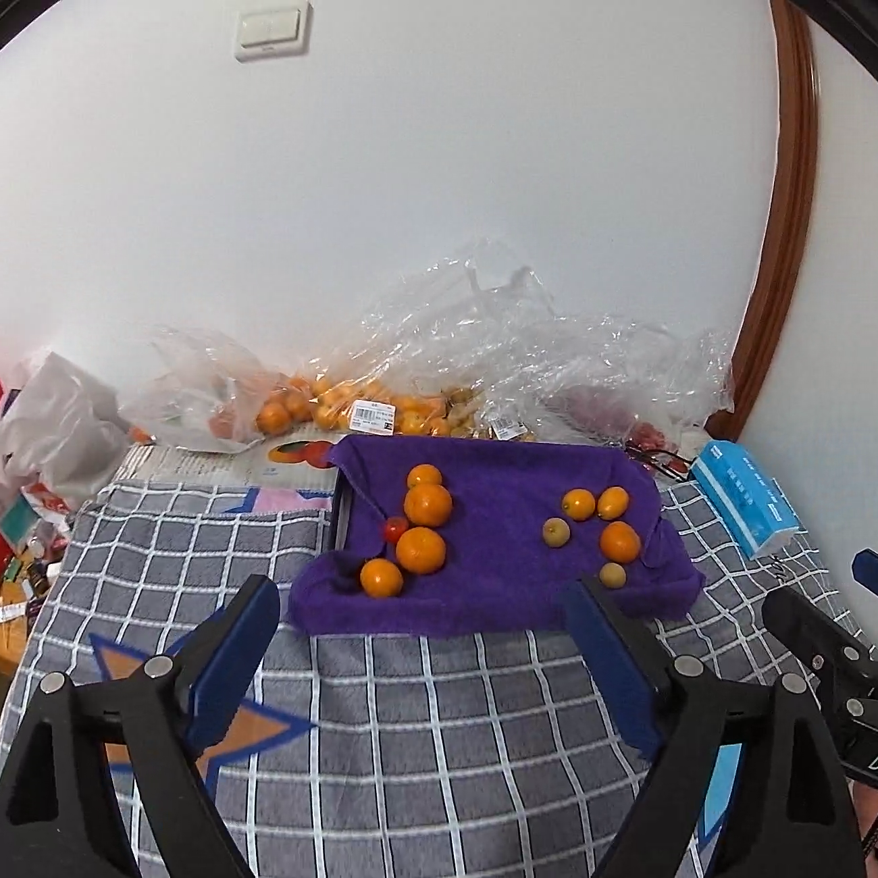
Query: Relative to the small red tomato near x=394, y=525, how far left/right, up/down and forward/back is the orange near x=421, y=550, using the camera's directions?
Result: 2.3 cm right / 1.6 cm down / 2.7 cm back.
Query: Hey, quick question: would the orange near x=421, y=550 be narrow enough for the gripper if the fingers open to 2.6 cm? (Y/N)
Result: N.
